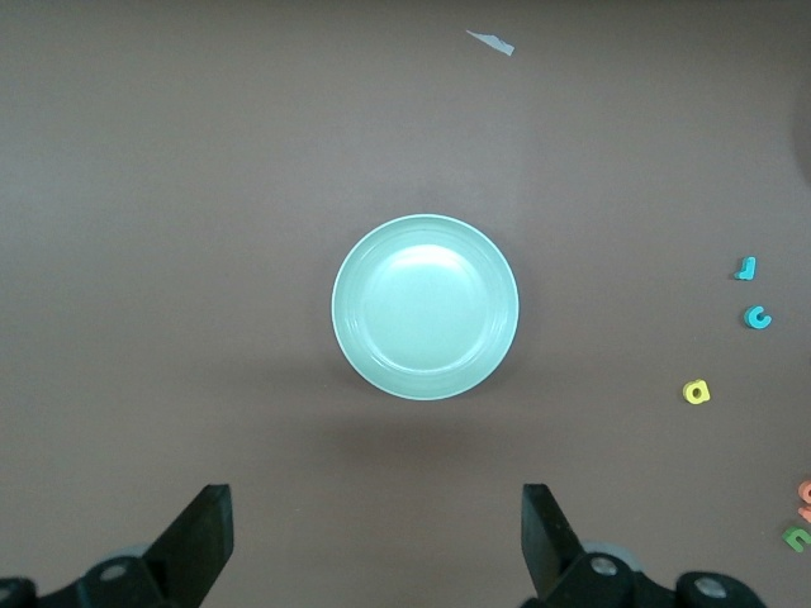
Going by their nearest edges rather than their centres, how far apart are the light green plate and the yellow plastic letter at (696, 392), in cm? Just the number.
20.5
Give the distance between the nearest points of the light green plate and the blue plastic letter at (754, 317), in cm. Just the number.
25.4
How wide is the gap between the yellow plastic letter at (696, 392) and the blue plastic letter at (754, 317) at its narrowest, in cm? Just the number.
7.7
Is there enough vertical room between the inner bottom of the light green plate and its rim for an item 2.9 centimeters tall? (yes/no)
no
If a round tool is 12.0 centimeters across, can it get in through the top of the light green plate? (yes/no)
yes
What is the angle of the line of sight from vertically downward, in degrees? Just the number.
4
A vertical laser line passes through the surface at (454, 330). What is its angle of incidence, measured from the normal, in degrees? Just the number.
2
